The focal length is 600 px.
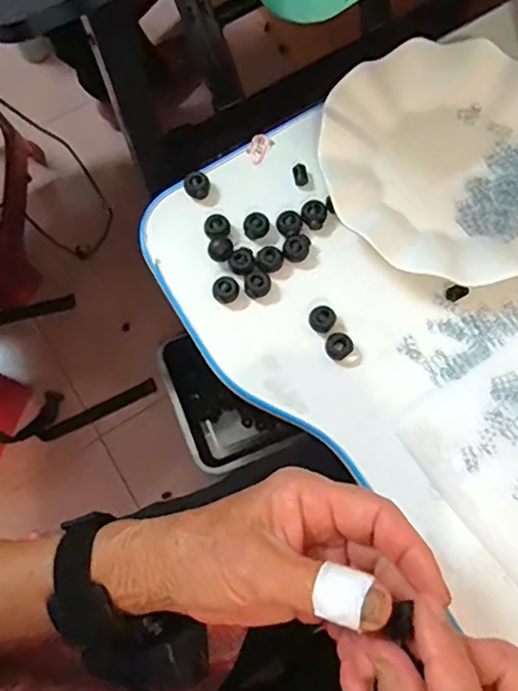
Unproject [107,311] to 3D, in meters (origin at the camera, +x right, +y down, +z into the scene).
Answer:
(-0.275, -0.062, 1.088)

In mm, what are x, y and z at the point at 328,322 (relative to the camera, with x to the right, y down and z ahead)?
(45, -15, 392)

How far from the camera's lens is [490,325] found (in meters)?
0.40

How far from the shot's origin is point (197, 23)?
20.92 inches

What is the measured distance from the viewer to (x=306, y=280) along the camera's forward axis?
1.341 feet

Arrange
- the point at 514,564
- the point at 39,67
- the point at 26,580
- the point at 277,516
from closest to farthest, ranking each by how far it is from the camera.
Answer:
1. the point at 277,516
2. the point at 26,580
3. the point at 514,564
4. the point at 39,67

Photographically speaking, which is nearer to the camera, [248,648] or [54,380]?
[248,648]

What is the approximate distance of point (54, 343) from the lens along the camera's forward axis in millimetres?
1082

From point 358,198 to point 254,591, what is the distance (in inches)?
10.24

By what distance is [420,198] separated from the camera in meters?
0.42

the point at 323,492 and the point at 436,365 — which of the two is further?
the point at 436,365

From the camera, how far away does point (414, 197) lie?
416 millimetres

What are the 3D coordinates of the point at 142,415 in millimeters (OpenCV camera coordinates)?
(-204, 123, 1051)

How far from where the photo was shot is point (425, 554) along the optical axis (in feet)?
0.86

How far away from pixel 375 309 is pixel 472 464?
116mm

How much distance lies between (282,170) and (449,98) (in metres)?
0.13

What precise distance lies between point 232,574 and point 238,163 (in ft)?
0.95

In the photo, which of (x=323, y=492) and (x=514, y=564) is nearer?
(x=323, y=492)

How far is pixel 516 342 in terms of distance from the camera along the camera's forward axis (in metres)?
0.39

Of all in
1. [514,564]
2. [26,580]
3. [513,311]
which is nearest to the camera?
[26,580]

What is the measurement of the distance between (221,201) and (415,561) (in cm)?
27.4

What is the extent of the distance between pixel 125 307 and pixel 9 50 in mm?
576

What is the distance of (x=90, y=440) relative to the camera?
3.418ft
